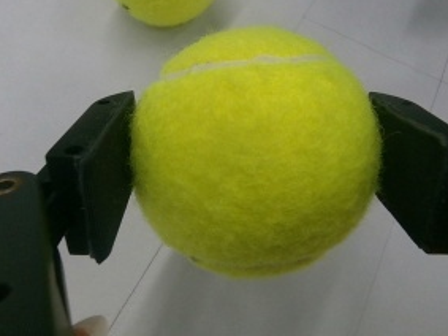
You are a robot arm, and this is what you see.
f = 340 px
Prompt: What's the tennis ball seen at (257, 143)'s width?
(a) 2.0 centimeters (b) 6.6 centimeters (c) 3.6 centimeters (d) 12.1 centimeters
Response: b

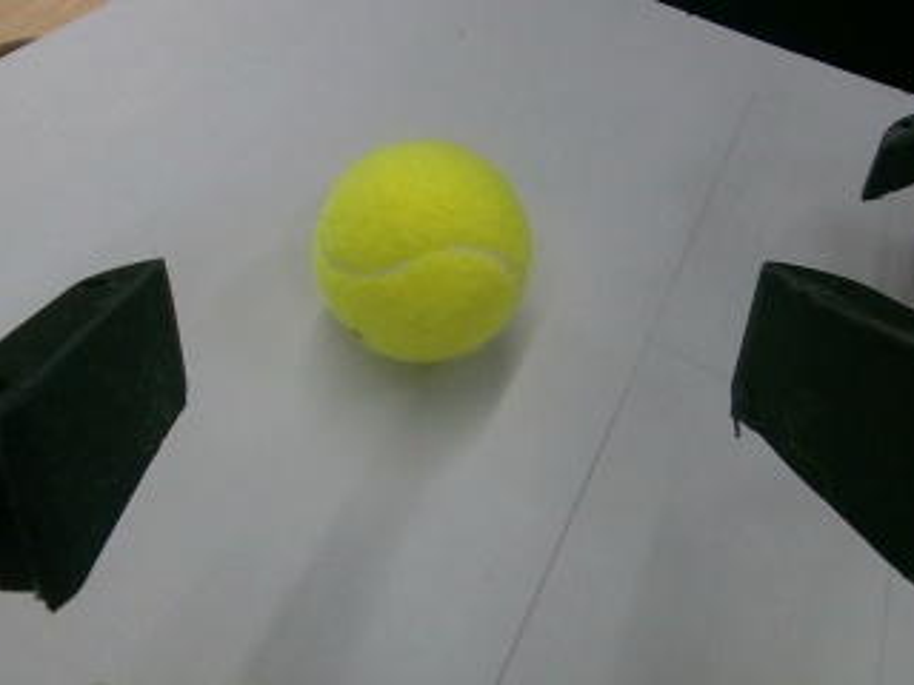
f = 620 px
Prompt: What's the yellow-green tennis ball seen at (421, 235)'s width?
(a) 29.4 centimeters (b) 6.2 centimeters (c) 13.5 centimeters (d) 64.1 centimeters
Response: b

